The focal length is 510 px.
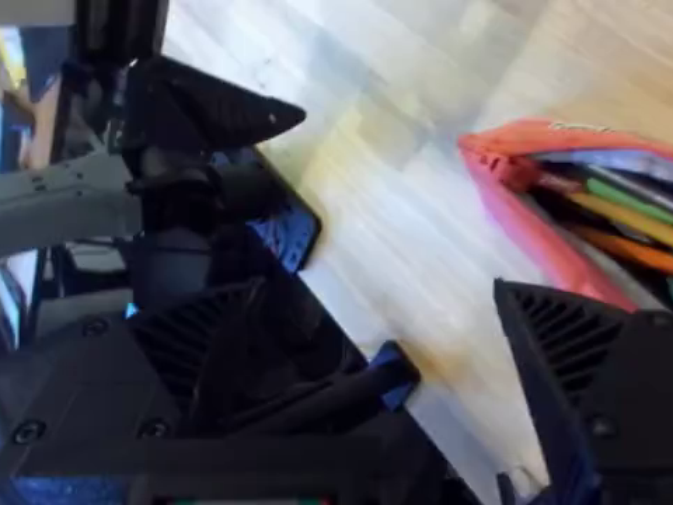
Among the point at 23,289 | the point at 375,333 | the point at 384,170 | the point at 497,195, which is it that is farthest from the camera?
the point at 23,289

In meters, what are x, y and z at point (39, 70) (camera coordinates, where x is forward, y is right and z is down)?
(1.508, -0.835, -0.515)

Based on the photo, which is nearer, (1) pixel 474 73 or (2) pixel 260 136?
(2) pixel 260 136

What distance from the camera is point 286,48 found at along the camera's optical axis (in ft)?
1.720

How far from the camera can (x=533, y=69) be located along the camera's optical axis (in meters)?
0.338

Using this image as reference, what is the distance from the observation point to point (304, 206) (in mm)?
523

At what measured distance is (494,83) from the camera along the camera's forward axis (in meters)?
0.360

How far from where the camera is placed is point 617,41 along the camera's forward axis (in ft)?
0.975

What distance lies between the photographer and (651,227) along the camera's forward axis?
261 millimetres

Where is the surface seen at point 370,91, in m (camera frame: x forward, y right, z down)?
(0.448, 0.031, -0.141)

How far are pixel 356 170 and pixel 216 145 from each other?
0.584 ft

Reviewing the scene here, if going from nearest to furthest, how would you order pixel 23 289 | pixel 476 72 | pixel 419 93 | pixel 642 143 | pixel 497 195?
pixel 642 143 → pixel 497 195 → pixel 476 72 → pixel 419 93 → pixel 23 289

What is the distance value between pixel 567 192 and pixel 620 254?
4.6cm

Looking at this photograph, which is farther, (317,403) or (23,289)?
(23,289)

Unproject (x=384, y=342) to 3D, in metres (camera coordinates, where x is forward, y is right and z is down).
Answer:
(0.465, 0.044, 0.082)

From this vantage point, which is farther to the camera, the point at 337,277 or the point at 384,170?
the point at 337,277

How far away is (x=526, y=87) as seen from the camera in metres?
0.343

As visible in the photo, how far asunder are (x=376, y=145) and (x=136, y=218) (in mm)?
218

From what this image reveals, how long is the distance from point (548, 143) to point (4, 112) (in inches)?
78.12

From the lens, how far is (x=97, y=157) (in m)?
0.455

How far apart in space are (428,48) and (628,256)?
8.88 inches

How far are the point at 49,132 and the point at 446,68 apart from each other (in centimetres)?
145.7

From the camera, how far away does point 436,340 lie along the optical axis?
1.399ft
